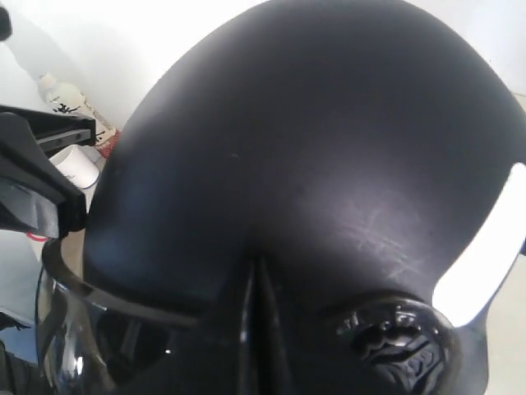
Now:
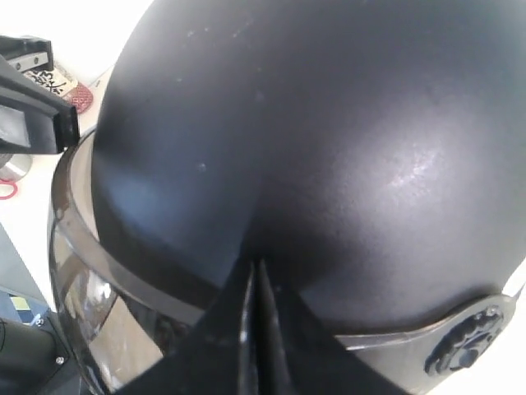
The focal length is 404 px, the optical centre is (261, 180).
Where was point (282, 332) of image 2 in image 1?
on the gripper
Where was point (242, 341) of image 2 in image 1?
on the gripper
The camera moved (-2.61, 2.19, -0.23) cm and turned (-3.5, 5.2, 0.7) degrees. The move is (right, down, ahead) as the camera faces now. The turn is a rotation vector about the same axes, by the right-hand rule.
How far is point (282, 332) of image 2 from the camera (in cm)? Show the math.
Same point in image 1: it moves with the camera, so can't triangulate
Depth ~ 7.9 cm
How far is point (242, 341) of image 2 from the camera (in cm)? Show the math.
Same point in image 1: it moves with the camera, so can't triangulate
Depth ~ 7.5 cm
